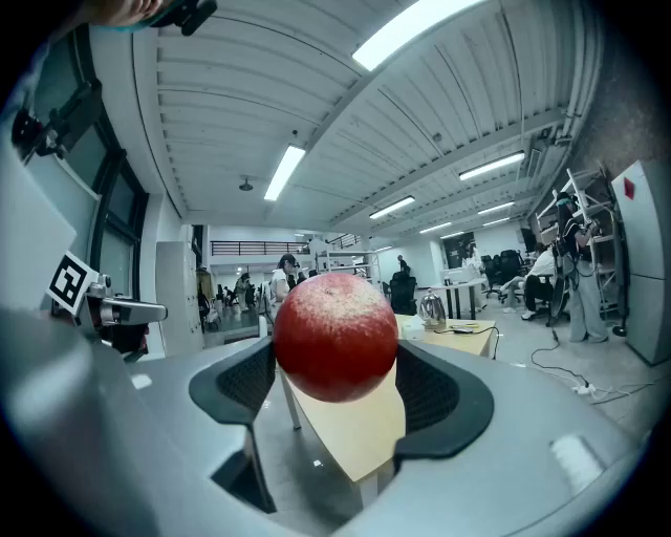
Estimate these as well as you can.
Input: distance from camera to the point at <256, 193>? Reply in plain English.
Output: That's 2.68 m.
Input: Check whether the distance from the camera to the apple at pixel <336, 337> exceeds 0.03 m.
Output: yep
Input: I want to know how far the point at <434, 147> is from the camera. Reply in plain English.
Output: It's roughly 1.88 m from the lens.
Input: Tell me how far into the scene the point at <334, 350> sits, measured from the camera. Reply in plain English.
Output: The camera is 0.06 m from the point at <334, 350>.
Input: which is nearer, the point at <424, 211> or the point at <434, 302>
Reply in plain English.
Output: The point at <434, 302> is closer.
